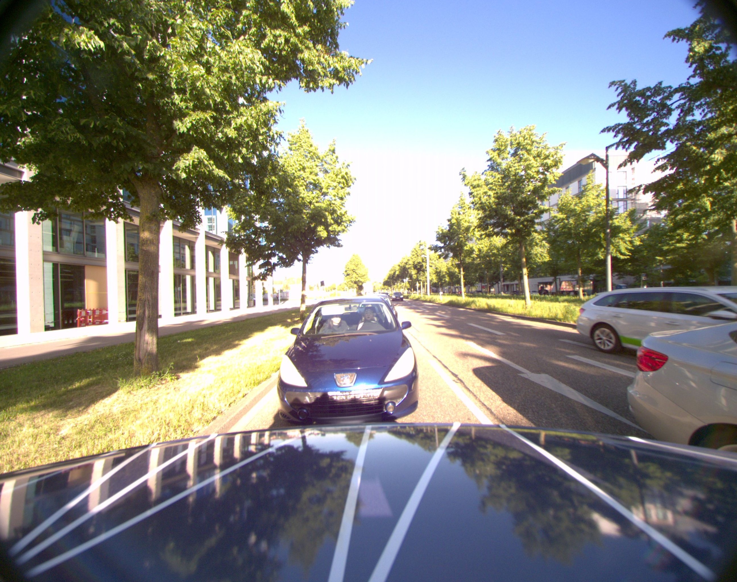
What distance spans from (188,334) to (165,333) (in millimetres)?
1732

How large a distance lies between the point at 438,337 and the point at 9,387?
34.1 feet

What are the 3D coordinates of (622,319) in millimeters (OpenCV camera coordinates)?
(5270, 533, 5402)

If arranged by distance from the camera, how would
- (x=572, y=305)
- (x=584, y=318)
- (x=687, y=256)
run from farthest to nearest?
(x=687, y=256), (x=572, y=305), (x=584, y=318)

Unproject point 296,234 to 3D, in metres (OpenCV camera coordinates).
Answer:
(-3.44, -2.75, 12.03)

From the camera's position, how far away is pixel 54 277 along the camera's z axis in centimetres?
1475

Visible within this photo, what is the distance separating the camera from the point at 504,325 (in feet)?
37.4

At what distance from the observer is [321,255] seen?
1541cm

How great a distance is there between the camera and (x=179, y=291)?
73.3ft

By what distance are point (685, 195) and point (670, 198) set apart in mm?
294

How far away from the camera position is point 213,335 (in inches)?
409

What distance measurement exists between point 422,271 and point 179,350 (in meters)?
38.4

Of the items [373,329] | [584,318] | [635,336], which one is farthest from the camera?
[584,318]

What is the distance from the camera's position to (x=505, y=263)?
1406 inches

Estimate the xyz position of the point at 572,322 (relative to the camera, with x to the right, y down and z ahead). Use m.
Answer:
(5.16, 0.74, 6.58)

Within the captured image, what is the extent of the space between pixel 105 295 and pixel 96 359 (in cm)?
1297

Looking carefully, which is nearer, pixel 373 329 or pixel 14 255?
pixel 373 329

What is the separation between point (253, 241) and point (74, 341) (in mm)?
7722

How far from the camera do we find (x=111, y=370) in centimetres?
588

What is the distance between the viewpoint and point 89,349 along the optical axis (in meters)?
8.51

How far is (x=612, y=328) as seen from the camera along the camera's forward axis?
219 inches

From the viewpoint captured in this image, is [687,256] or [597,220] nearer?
[597,220]

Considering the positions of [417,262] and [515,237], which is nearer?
[515,237]
